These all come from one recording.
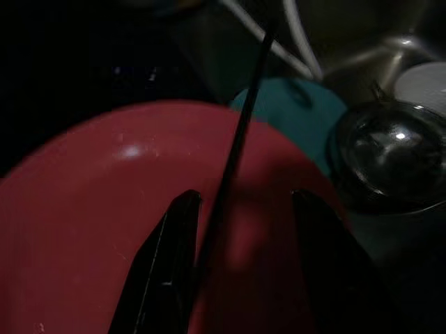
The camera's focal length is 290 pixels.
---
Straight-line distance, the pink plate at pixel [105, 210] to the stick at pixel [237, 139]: 94 millimetres.
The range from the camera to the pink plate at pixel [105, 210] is 176 millimetres.
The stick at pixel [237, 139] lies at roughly 173 millimetres from the camera.
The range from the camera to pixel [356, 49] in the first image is 516 millimetres.
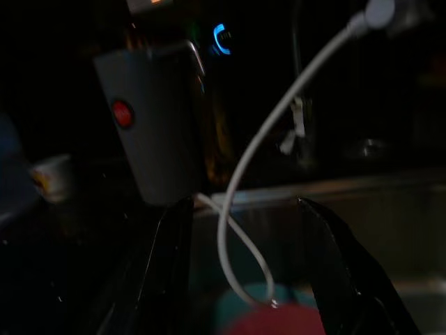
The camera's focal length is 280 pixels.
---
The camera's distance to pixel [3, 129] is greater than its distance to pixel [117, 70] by 143 millimetres.
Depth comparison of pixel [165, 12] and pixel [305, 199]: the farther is pixel [165, 12].
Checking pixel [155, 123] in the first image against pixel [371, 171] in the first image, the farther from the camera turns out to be pixel [371, 171] in the first image.
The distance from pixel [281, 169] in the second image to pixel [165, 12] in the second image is 339 millimetres.
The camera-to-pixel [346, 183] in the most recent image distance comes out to 427 millimetres.
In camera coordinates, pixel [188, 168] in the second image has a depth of 459 millimetres.
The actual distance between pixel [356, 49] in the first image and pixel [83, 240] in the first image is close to 547 millimetres.
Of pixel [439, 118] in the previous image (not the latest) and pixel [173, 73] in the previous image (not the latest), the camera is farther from pixel [439, 118] in the previous image (not the latest).
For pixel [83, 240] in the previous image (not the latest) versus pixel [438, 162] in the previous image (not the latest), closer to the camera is pixel [83, 240] in the previous image (not the latest).
